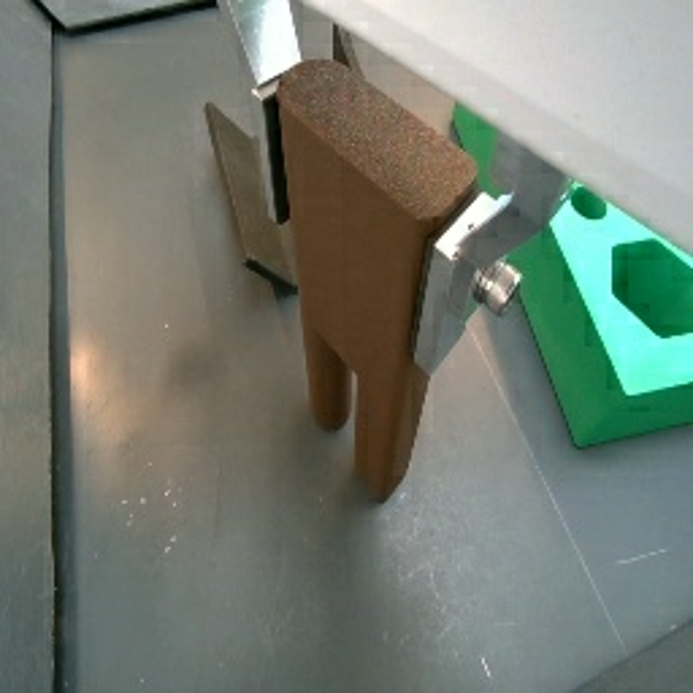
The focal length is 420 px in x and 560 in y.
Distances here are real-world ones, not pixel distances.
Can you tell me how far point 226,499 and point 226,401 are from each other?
0.044 m

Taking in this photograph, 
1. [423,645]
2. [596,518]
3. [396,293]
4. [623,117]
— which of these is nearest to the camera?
[623,117]

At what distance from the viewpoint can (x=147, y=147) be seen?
1.111 ft

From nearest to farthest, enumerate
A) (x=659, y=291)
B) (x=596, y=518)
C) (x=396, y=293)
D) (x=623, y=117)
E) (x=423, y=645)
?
(x=623, y=117) < (x=396, y=293) < (x=423, y=645) < (x=596, y=518) < (x=659, y=291)

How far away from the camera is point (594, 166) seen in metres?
0.065

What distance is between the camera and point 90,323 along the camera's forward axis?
0.885 feet

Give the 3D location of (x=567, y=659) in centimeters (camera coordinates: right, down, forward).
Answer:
(10.8, 11.1, 19.8)

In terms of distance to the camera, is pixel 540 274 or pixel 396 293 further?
pixel 540 274

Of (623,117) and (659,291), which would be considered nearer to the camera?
(623,117)

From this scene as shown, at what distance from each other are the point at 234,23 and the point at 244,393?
15.9cm

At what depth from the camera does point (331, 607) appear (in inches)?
8.08

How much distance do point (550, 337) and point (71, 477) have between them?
0.281 meters

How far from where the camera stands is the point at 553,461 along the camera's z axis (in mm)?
237

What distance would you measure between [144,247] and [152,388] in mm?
87

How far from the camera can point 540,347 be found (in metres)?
0.266

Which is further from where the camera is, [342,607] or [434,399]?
[434,399]

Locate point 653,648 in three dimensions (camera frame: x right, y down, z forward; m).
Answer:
(0.146, 0.105, 0.195)

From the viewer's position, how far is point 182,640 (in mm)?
199

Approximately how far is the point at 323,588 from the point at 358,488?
4.2 centimetres

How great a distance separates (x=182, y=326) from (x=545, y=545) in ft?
0.758

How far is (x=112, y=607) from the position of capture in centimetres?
20.4

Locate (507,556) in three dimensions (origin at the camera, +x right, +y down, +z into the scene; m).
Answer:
(0.087, 0.081, 0.216)

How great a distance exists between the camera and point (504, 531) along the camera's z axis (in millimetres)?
221
